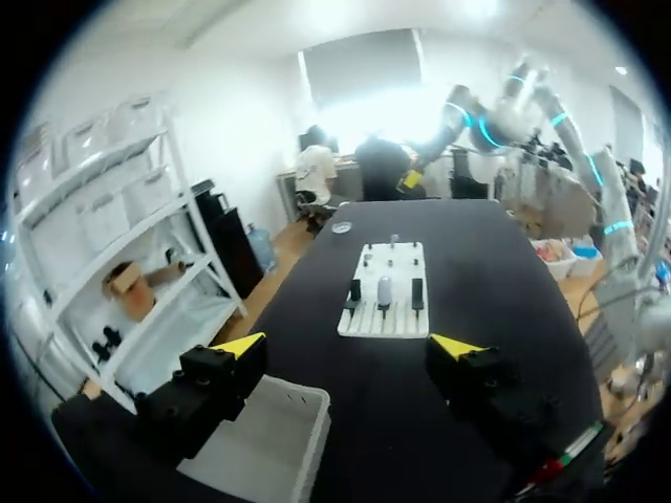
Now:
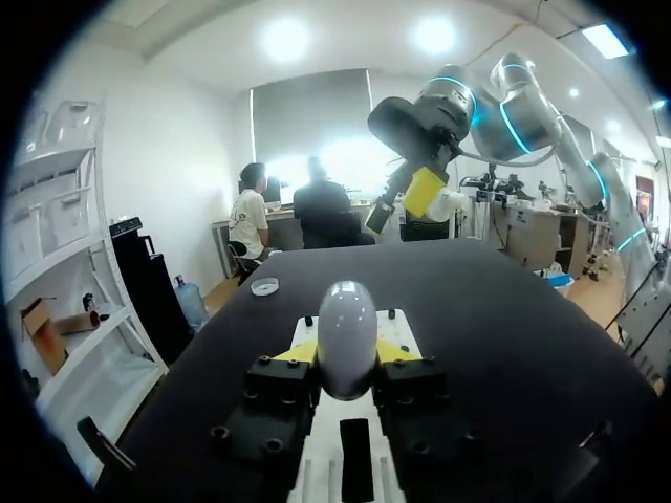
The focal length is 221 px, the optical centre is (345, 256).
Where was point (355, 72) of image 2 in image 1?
[402, 33]
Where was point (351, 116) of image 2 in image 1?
[402, 72]
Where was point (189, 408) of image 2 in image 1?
[305, 291]
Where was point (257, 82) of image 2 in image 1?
[305, 45]
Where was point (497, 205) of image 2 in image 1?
[540, 170]
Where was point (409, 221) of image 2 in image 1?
[457, 176]
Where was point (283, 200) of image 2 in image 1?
[341, 152]
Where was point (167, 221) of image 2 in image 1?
[234, 176]
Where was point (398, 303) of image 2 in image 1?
[423, 240]
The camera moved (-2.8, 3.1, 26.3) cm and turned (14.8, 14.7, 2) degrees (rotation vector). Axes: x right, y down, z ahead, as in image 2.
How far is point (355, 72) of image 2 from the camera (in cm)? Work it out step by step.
Match in image 1: (402, 33)
Lens distortion: too large to triangulate
Estimated depth ≈ 207.9 cm
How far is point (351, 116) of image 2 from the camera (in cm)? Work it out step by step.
Match in image 1: (402, 72)
Lens distortion: too large to triangulate
Estimated depth ≈ 230.9 cm
